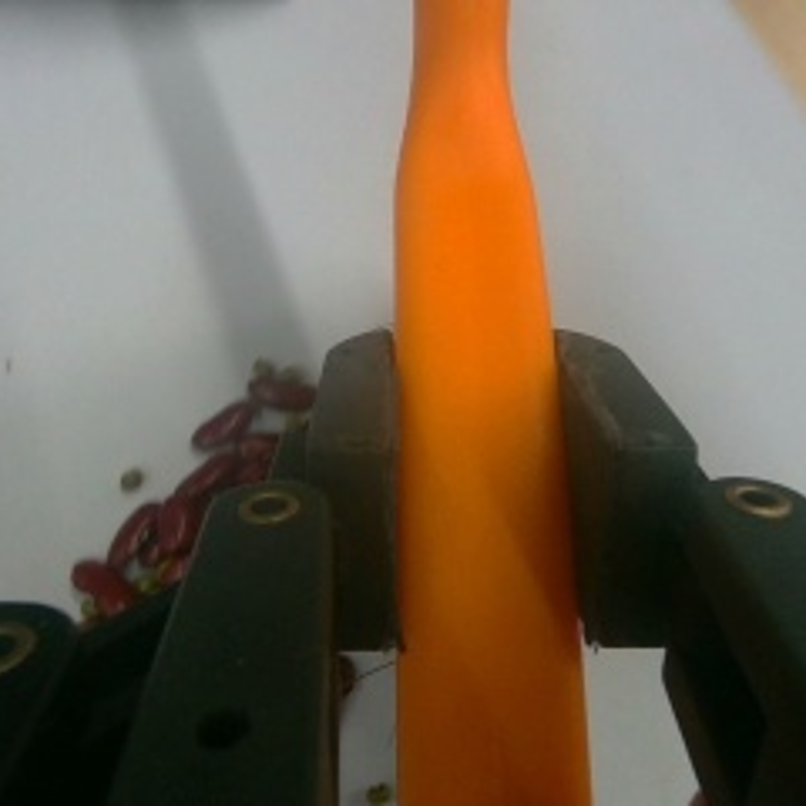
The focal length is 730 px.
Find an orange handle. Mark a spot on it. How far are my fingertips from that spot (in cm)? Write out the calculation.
Where the fingertips would meet: at (473, 445), depth: about 11.2 cm
Orange handle: at (491, 747), depth: about 7.9 cm
Ahead = object depth - fingertip depth = 7.9 - 11.2 = -3.3 cm
Right of the fingertips: about 0.0 cm
Down from the fingertips: about 3.1 cm
Distance = sqrt(ahead^2 + right^2 + down^2) = sqrt((-3.3)^2 + 0.0^2 + 3.1^2) = 4.5 cm
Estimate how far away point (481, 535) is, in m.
0.085
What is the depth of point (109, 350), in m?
0.169
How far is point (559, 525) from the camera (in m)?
0.087
